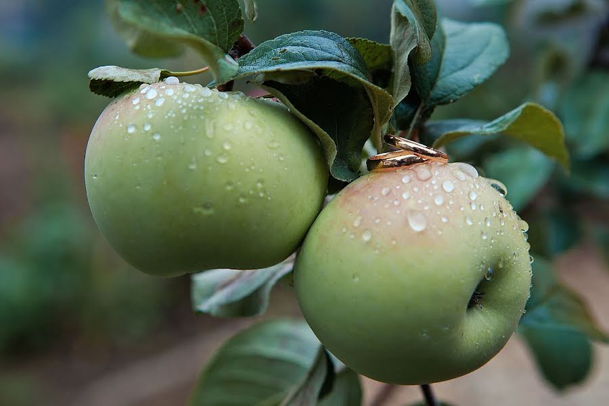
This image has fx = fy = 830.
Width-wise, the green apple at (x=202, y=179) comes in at 6.7 centimeters.
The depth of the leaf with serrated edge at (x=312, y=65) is 23.2 centimeters.
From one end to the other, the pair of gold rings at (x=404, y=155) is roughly 2.4 centimeters.
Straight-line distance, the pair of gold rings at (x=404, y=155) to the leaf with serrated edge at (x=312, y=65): 3.9 centimeters.
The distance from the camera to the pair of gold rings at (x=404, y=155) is 24.5 centimeters.
